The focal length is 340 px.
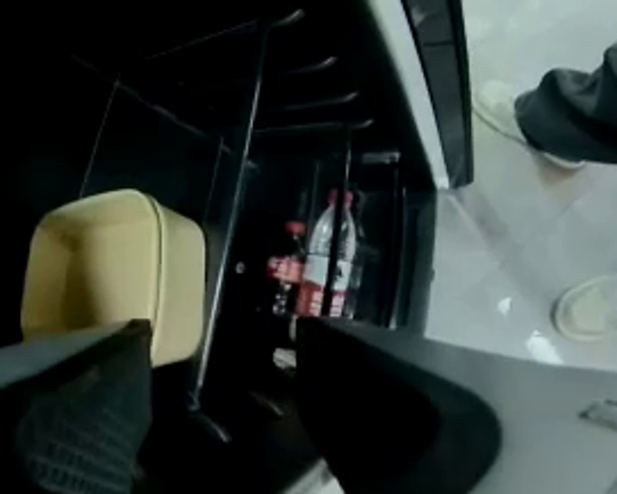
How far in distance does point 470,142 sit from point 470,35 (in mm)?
449

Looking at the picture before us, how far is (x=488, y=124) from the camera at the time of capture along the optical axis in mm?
718

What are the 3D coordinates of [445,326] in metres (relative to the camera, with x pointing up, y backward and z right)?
(-0.164, -0.720, 0.275)

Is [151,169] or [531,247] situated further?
[531,247]

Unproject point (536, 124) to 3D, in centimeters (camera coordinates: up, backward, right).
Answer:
(19.6, -57.5, 42.4)

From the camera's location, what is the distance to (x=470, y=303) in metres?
0.71

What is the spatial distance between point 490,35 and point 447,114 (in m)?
0.53

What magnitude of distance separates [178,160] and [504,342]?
0.68 metres

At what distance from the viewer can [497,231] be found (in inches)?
27.58

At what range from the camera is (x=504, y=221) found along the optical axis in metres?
0.70

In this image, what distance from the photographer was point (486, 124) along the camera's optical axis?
0.72m

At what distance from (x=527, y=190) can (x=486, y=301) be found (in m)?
0.23

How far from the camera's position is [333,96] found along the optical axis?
0.36m

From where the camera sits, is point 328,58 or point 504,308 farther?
point 504,308

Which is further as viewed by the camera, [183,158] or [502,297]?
[502,297]

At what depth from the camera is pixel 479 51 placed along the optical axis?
73.2cm

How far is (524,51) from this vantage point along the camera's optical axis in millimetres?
690
